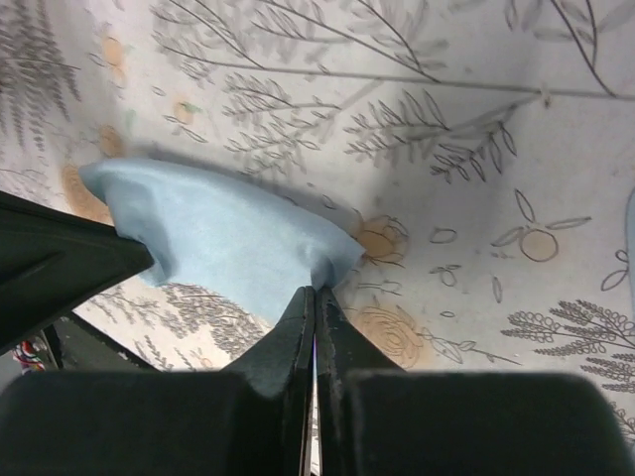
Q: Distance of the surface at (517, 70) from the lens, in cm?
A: 9.8 centimetres.
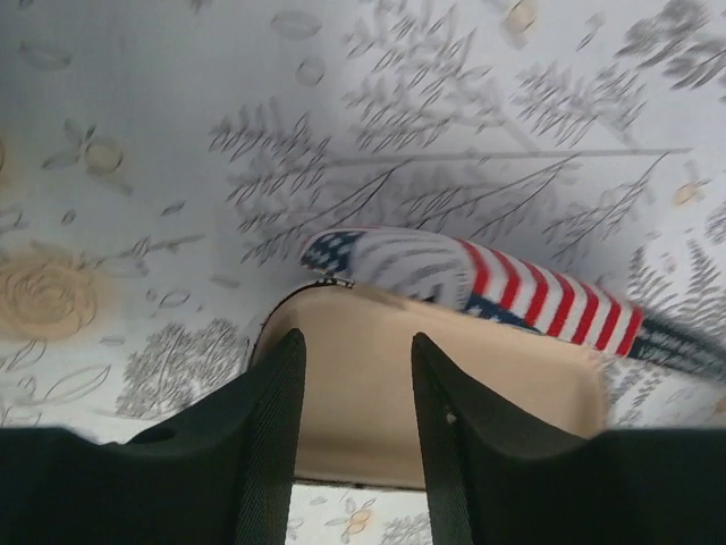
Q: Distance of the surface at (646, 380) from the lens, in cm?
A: 24.5 centimetres.
